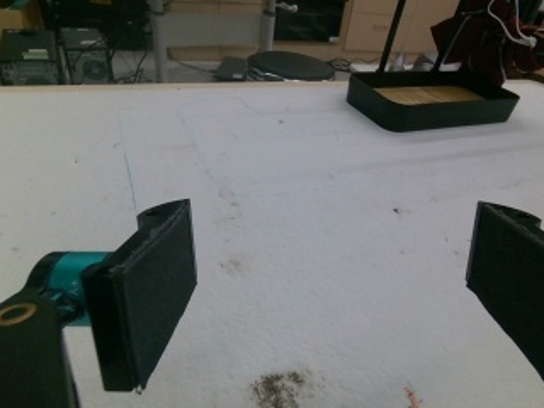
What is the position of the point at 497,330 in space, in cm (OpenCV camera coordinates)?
(12.0, 6.7, 18.7)

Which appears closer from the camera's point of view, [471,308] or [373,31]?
[471,308]

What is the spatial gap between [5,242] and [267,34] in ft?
6.55

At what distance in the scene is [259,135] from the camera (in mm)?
347

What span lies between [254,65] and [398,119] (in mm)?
975

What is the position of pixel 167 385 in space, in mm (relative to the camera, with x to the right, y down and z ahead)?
(-42, 74, 153)

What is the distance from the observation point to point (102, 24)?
92.22 inches

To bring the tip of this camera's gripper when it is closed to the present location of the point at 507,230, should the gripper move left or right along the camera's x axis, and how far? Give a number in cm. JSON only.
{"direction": "right", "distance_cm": 3.7}

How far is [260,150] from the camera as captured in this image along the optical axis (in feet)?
1.06

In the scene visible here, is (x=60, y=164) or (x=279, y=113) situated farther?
(x=279, y=113)

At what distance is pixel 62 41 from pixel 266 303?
1702 mm

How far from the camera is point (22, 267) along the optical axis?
19.5 cm

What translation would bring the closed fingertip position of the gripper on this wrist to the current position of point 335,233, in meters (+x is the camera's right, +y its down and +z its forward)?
(0.025, 0.012, 0.128)

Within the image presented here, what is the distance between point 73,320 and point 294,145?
0.922ft

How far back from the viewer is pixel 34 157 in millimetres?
279

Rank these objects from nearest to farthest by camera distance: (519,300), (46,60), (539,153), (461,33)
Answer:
1. (519,300)
2. (539,153)
3. (461,33)
4. (46,60)

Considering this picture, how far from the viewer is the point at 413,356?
0.564 ft

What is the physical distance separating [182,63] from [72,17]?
727 mm

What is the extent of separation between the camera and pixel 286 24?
2.70 metres

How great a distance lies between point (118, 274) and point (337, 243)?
0.18m

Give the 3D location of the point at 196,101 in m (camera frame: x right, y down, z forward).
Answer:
(-0.079, -0.109, 0.396)

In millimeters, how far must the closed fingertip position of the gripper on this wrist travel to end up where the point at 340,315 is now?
92

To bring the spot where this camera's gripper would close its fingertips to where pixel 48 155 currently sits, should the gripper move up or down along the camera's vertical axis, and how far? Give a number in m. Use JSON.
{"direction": "up", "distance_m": 0.043}

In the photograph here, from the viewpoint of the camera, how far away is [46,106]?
13.78 inches

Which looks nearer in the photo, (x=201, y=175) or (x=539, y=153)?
(x=201, y=175)

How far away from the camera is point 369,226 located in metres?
0.25

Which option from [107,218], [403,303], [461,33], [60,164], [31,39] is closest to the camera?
[403,303]
